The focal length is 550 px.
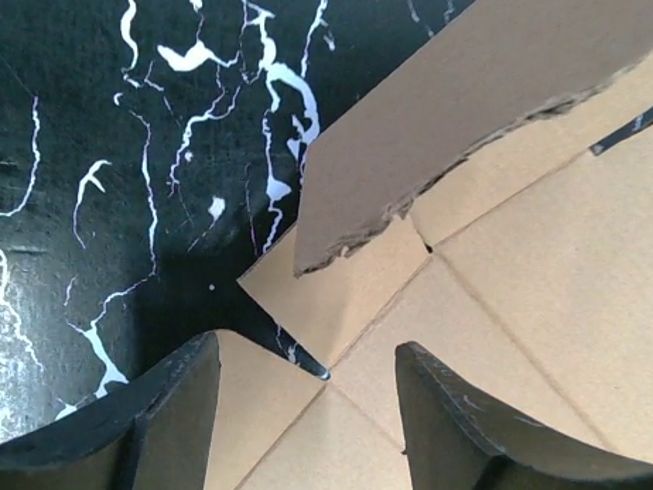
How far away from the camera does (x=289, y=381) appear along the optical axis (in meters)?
0.186

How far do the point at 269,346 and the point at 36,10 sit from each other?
4.88 inches

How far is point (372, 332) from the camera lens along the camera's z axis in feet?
0.639

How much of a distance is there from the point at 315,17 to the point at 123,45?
6.3cm

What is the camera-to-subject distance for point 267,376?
0.183m

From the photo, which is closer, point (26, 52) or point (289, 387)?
point (26, 52)

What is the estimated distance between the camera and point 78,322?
6.56 inches

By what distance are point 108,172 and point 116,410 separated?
9.9 centimetres

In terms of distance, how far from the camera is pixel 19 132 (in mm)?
161

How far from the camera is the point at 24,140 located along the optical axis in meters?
0.162

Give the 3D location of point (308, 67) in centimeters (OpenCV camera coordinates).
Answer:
(-0.6, -5.9, 18.8)

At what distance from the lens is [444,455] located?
91 mm

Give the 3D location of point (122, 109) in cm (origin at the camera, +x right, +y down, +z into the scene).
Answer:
(-6.3, -4.1, 17.0)

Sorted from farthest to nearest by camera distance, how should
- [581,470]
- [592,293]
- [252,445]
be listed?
[592,293], [252,445], [581,470]

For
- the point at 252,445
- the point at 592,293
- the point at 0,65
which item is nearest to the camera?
the point at 0,65

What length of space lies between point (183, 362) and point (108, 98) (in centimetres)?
9.4

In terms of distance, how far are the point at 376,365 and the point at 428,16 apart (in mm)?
126

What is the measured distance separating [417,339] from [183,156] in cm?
10.3

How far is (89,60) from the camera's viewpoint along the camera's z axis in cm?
16.7

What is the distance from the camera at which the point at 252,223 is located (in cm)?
18.3

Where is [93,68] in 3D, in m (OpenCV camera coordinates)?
(-0.070, -0.053, 0.167)

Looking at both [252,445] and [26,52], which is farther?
[252,445]

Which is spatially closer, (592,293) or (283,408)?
(283,408)
